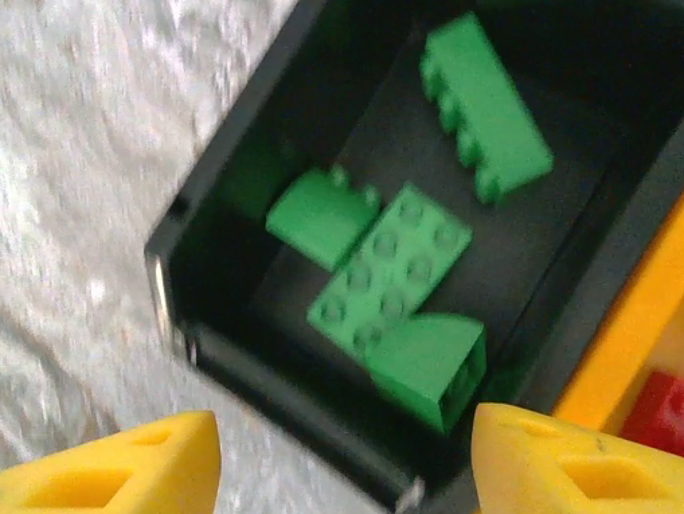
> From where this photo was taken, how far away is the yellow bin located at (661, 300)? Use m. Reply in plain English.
The distance between the lens and the yellow bin located at (661, 300) is 0.126 metres.
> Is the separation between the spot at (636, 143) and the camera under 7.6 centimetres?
nope
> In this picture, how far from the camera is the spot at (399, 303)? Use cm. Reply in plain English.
From where the picture was taken, the spot at (399, 303) is about 19.5 centimetres away.
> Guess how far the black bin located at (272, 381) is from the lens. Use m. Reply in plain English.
The black bin located at (272, 381) sits 0.181 metres from the camera.
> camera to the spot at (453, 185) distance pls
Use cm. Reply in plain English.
In this image, the depth of the spot at (453, 185) is roughly 21.5 centimetres.
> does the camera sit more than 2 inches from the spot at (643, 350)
yep
